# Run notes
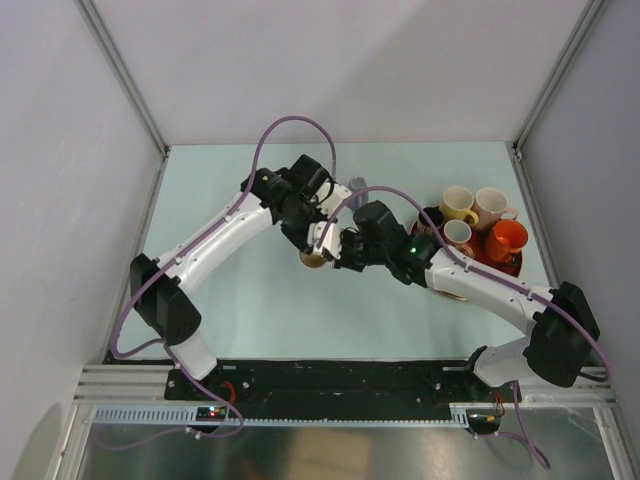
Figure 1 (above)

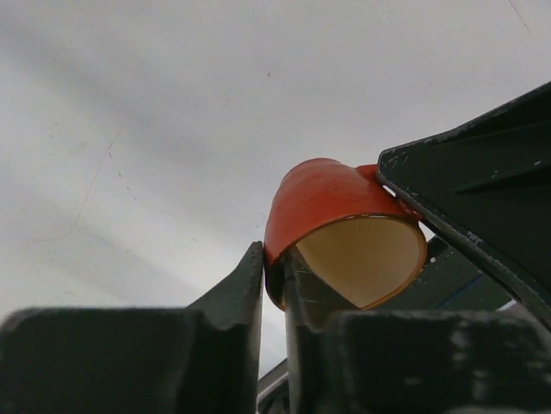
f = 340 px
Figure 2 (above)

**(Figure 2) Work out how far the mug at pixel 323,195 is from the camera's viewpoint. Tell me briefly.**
The depth of the mug at pixel 323,195 is 12.2 centimetres.

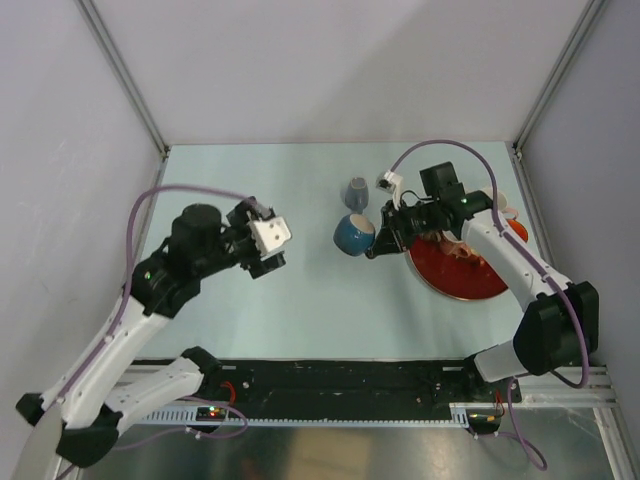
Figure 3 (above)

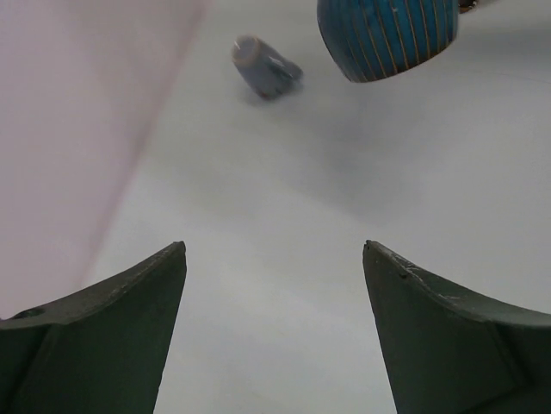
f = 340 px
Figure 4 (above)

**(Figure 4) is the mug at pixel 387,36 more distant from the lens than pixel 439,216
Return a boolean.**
false

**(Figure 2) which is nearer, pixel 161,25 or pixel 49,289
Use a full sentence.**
Of pixel 161,25 and pixel 49,289, the lower depth value goes to pixel 161,25.

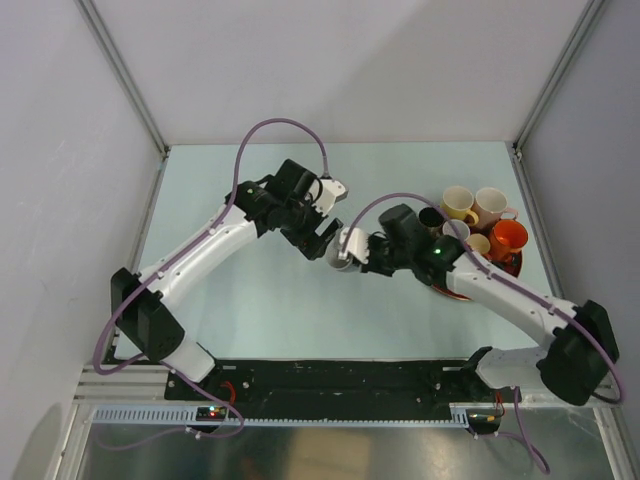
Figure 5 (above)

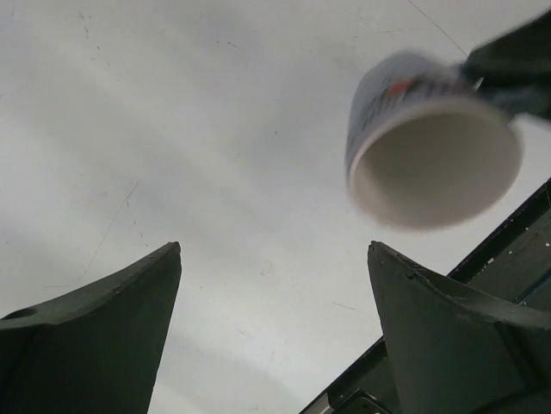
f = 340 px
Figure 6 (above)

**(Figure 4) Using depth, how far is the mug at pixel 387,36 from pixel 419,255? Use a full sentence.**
Pixel 419,255 lies at a distance from the mug at pixel 387,36 of about 25.5 centimetres.

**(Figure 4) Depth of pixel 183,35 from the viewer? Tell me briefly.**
The range from the camera to pixel 183,35 is 65.0 centimetres.

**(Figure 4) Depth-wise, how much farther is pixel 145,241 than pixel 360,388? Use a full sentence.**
Seen from the camera, pixel 145,241 lies further off than pixel 360,388 by about 20.8 centimetres.

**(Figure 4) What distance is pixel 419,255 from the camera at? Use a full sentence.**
From the look of it, pixel 419,255 is 37.9 centimetres from the camera.

